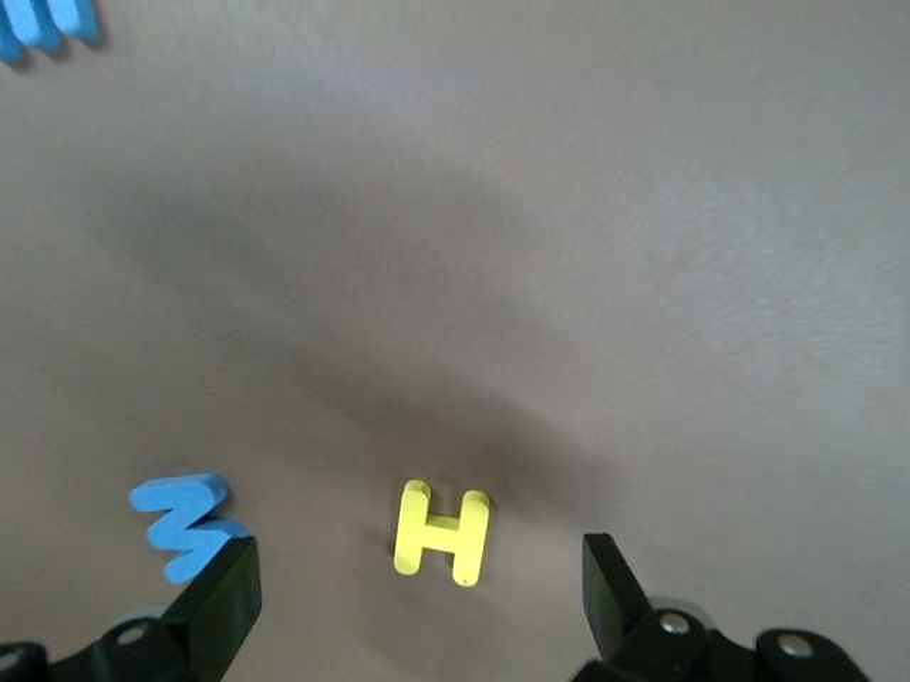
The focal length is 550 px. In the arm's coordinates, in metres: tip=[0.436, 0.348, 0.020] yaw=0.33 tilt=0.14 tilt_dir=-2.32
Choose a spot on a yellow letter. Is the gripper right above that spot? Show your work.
Yellow letter: at (421, 529)
Where the gripper would land: (431, 515)
Gap right in the image ≈ -0.003 m
Gap up in the image ≈ -0.004 m
Image right, in the arm's axes = (cos(yaw), sin(yaw)) = (cos(0.33), sin(0.33)) = (0.946, 0.324)
Image up, in the arm's axes = (-sin(yaw), cos(yaw)) = (-0.324, 0.946)
Move = gap right · image right + gap up · image up = -0.003 · (0.946, 0.324) + (-0.004) · (-0.324, 0.946) = (-0.002, -0.005) m
Goal = tip + move = (0.436, 0.348) + (-0.002, -0.005) = (0.434, 0.343) m
Distance to move = √((-0.002)² + (-0.005)²) = 0.005 m
Lined up (within 0.02 m)? 0.005 < 0.02, so yes
